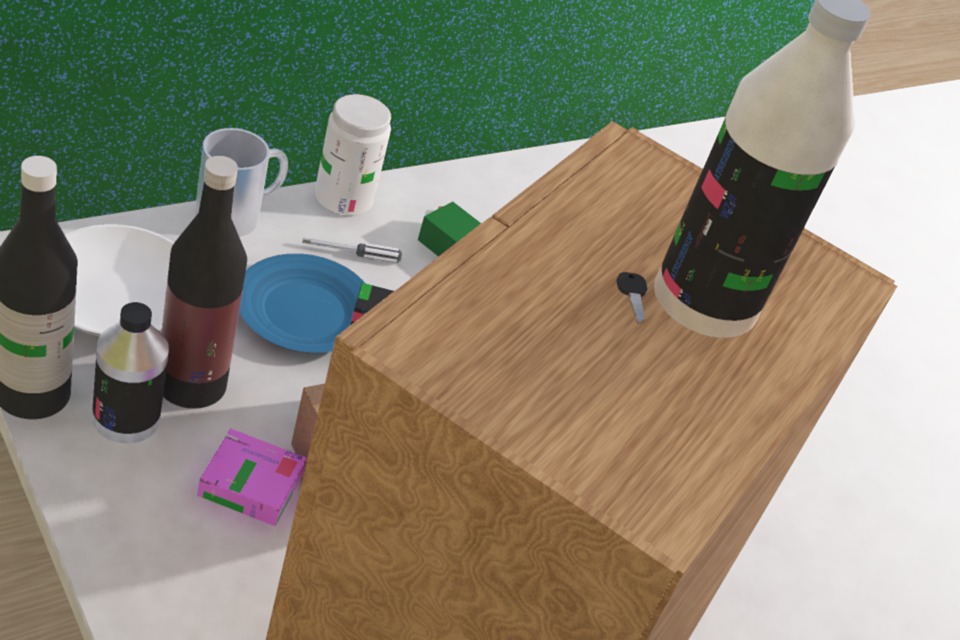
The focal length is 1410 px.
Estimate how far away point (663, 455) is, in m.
0.790
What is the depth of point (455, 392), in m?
0.787
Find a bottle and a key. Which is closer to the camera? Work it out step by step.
Bottle: pixel (129, 377), depth ≈ 137.8 cm
Key: pixel (634, 291), depth ≈ 88.3 cm
Compare the depths: 88.3 < 137.8
Answer: key
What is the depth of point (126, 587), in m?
1.323
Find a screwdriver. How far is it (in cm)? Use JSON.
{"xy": [362, 250], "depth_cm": 172.5}
